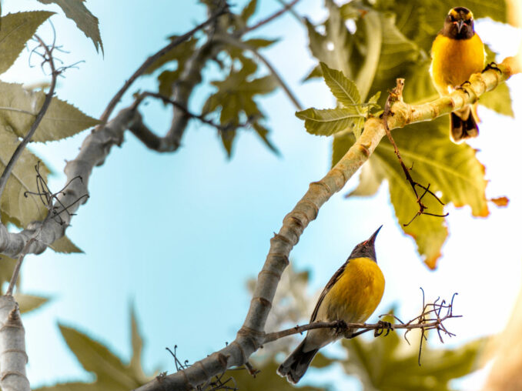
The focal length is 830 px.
I want to know how far the yellow-green leaf at (x=98, y=359) is from the camera.
[a] 1286 mm
[b] 632 mm
b
Could you work out the distance between the palmate leaf at (x=426, y=171) and the perched bird at (x=340, y=306)?
[a] 231 mm
[b] 141 mm
b
Can you tell me whether the palmate leaf at (x=426, y=171) or the perched bird at (x=340, y=306) is closer to the camera?
[a] the palmate leaf
[b] the perched bird
b
Guess how far the spot at (x=389, y=55) is from the lens.
[a] 277 mm
[b] 2563 mm
[c] 581 mm
[d] 1221 mm
c
What is the distance between the camera and the spot at (x=200, y=373)?
[a] 164 mm
[b] 322 mm
b
